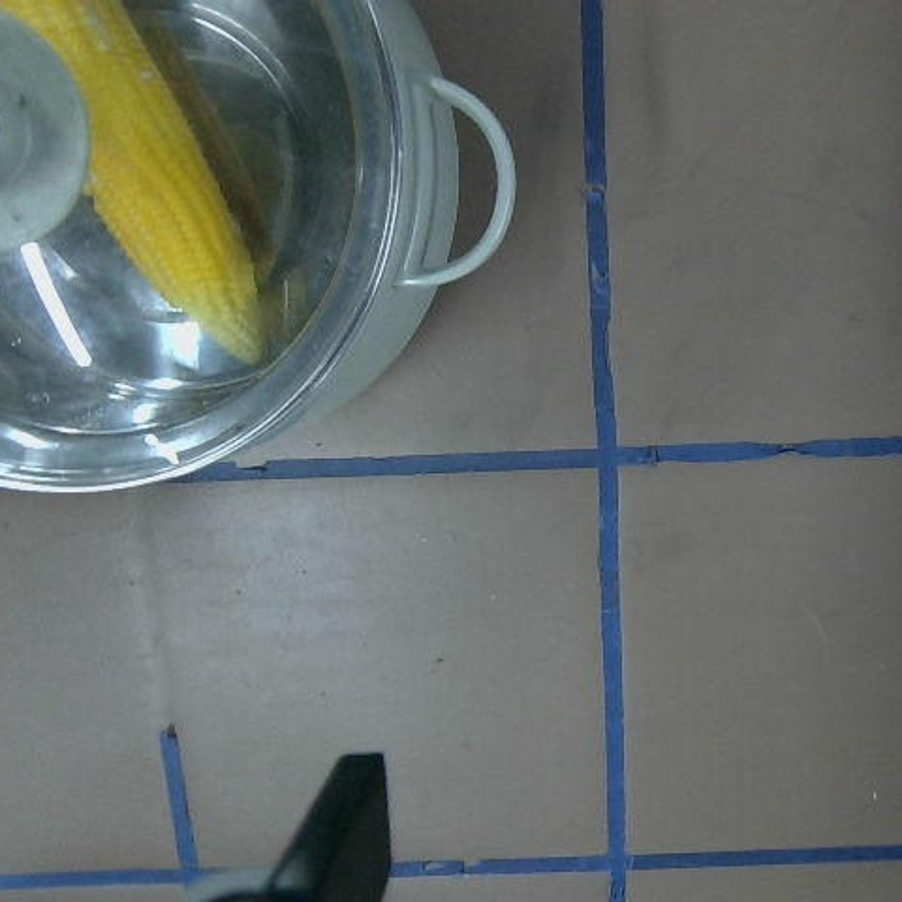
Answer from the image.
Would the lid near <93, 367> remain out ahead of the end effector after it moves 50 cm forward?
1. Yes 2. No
2. No
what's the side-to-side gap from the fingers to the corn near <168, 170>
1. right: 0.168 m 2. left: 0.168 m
2. left: 0.168 m
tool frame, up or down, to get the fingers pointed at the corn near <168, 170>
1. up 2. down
1. up
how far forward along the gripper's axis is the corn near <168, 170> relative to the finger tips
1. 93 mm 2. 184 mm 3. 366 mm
2. 184 mm
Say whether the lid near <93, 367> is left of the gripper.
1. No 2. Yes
2. Yes
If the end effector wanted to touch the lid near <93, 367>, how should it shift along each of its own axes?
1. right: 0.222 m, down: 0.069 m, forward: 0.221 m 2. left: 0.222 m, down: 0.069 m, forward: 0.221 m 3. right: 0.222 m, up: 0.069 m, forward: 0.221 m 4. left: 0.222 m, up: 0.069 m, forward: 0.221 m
4. left: 0.222 m, up: 0.069 m, forward: 0.221 m
